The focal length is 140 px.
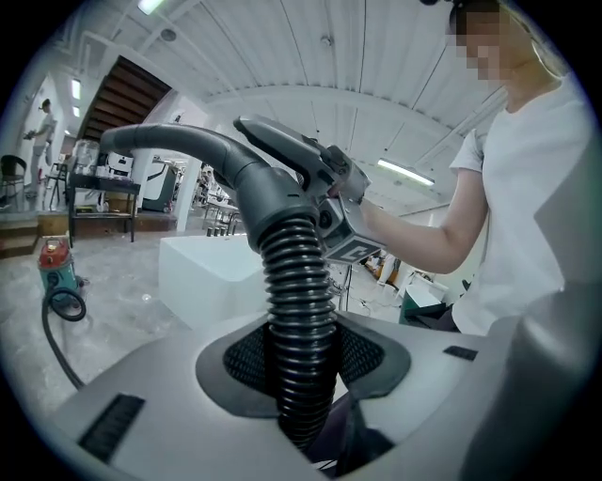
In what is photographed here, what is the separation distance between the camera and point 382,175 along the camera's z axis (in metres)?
3.167

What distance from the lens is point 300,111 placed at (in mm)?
2002

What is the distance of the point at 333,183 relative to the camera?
0.146 metres

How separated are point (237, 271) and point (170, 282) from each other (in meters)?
0.581

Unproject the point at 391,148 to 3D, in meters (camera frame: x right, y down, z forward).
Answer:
(1.702, -1.752, 2.100)

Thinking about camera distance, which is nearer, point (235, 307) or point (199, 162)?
point (235, 307)

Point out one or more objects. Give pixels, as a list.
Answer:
- hose (297, 309)

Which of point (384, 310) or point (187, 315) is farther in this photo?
point (384, 310)

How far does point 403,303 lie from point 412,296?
0.164 metres

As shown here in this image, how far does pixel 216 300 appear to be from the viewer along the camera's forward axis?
0.742 metres

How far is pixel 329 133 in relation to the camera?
2.435 m

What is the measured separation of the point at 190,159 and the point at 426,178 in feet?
15.314

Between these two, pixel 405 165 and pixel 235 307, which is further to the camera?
pixel 405 165

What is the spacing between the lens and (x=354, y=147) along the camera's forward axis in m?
2.571

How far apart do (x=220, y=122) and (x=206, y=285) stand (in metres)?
3.558

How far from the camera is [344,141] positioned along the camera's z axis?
2513mm

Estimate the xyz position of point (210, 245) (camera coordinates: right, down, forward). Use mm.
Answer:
(-756, 25, 1084)

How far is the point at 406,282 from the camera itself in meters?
2.817
